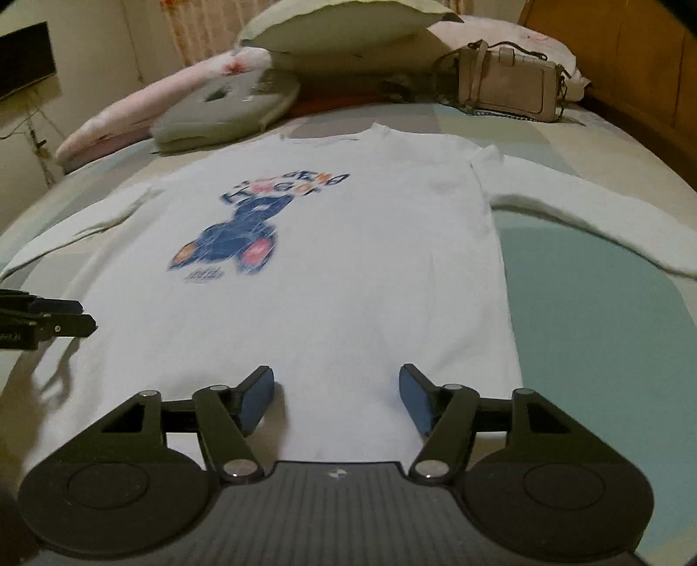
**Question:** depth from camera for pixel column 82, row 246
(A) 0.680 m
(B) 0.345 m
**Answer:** B

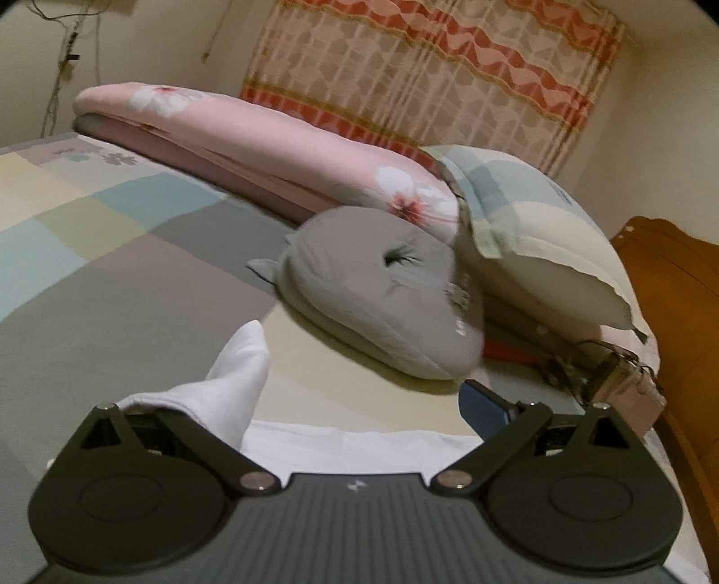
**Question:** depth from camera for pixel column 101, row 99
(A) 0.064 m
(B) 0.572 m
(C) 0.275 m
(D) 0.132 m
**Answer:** B

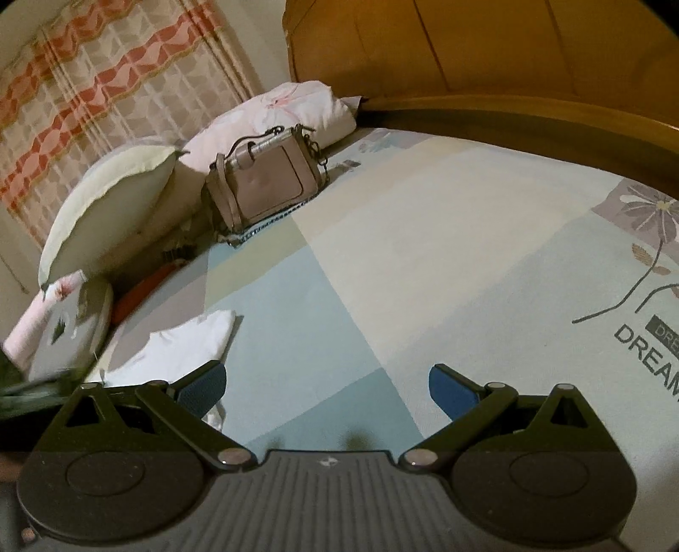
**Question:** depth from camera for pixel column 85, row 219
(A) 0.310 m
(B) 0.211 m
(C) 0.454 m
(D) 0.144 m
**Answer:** C

